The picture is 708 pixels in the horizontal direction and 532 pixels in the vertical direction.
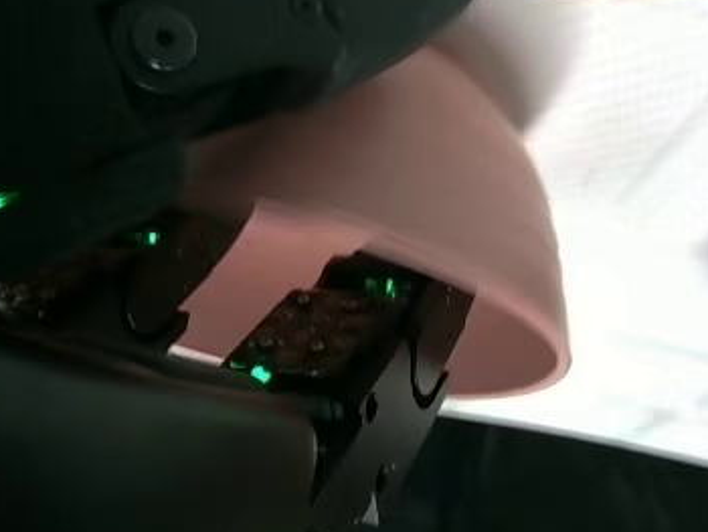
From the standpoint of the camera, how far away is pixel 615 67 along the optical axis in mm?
168

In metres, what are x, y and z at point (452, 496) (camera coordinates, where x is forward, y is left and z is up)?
(0.815, -0.097, -0.228)

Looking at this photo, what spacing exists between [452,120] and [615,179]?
87 mm

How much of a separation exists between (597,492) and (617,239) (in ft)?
2.145

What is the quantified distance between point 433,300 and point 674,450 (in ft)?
1.397

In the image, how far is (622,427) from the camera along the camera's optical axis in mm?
476

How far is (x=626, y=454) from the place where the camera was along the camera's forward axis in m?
0.845

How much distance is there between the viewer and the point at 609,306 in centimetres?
29.8

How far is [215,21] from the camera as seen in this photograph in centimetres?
9.1

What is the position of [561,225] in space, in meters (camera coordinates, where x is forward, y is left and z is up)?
(0.243, -0.063, 0.012)

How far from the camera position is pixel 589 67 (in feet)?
0.556

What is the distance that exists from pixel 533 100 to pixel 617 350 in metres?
0.189

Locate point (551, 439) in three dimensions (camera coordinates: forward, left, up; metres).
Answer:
(0.845, -0.204, -0.179)

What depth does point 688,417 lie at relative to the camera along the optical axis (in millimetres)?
425

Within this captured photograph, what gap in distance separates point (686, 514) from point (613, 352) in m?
0.569

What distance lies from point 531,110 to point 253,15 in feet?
0.361

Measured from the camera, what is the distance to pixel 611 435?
0.500 metres

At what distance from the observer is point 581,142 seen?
0.198 m
